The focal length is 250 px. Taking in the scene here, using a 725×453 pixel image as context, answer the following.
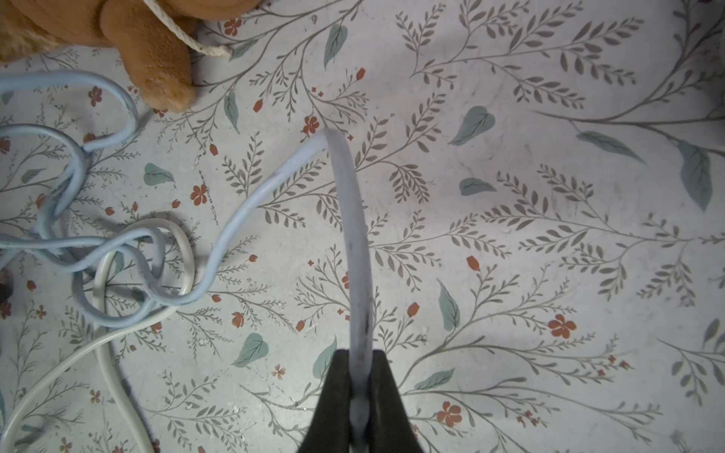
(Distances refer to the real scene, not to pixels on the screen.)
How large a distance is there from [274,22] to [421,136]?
14.9 cm

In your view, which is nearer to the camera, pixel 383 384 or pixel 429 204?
pixel 383 384

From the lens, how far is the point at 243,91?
0.684ft

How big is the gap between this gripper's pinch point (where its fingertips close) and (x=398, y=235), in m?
0.10

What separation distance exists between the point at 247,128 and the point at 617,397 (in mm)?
308

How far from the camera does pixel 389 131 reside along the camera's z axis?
186mm

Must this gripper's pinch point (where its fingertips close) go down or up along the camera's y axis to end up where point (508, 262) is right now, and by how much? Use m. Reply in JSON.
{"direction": "up", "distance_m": 0.025}

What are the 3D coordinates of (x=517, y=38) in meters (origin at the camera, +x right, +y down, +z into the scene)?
(0.107, -0.116, 0.172)

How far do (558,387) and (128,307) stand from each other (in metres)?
0.34

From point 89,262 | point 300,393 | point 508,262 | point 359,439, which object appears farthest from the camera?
point 89,262

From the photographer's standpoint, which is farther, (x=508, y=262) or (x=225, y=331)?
(x=225, y=331)

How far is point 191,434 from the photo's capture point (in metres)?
0.21

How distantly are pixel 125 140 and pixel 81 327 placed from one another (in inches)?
6.46

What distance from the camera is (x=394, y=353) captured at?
18.1 cm

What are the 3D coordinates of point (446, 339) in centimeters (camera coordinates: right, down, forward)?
(6.0, 7.6, 17.5)

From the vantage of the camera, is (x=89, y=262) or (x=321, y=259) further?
(x=89, y=262)

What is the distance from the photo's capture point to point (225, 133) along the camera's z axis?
0.21m

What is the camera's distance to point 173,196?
0.22 meters

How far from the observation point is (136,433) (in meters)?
0.21

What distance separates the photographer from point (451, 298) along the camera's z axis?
0.17m

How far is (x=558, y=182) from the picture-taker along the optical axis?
0.17 m

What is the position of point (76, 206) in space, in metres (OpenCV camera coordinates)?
(-0.264, -0.013, 0.236)

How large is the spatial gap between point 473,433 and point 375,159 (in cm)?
18.9

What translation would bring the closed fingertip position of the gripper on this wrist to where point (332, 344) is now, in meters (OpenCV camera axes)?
(-0.021, 0.035, 0.094)

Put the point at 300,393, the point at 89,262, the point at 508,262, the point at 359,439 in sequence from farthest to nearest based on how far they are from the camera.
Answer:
1. the point at 89,262
2. the point at 300,393
3. the point at 508,262
4. the point at 359,439

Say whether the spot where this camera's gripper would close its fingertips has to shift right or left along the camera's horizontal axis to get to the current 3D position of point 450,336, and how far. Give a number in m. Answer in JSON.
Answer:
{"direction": "right", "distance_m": 0.062}

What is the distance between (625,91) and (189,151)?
31.9 cm
